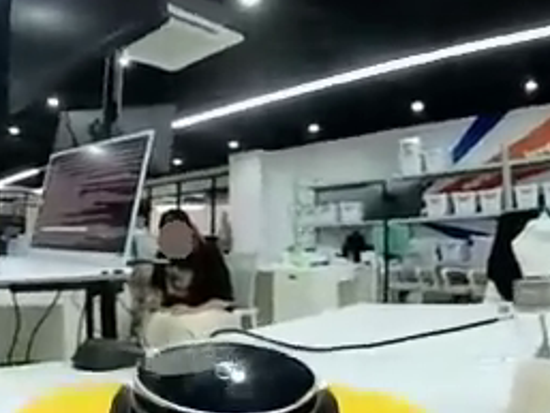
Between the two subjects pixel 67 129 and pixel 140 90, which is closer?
pixel 67 129

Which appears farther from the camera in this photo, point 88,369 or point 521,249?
point 521,249

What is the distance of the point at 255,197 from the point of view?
5.805 meters

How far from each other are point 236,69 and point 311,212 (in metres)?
2.202

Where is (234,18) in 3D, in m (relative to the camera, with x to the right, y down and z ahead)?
(-0.298, -1.483, 3.340)

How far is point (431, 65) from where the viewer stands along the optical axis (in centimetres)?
460.8

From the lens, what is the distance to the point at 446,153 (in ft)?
17.412

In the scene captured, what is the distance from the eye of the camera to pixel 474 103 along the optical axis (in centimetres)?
515.7

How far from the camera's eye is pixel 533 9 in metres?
3.327

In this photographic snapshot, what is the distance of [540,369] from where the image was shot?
0.304 metres

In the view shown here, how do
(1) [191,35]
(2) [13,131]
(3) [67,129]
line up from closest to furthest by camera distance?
1. (3) [67,129]
2. (1) [191,35]
3. (2) [13,131]

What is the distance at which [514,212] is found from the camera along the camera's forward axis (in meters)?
1.239

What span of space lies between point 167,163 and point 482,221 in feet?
13.033

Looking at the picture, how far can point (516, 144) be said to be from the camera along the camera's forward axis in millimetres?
4773

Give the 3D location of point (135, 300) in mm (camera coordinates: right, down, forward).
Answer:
(-730, 508, 2291)

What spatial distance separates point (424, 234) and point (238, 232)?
91.88 inches

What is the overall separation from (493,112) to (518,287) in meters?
5.451

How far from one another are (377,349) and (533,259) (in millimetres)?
747

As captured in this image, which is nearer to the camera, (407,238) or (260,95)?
(407,238)

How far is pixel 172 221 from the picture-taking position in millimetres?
2507

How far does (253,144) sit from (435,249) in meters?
3.035

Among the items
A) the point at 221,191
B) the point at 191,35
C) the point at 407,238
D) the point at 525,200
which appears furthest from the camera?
the point at 221,191

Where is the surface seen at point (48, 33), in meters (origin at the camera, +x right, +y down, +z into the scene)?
(-0.476, -0.369, 0.824)
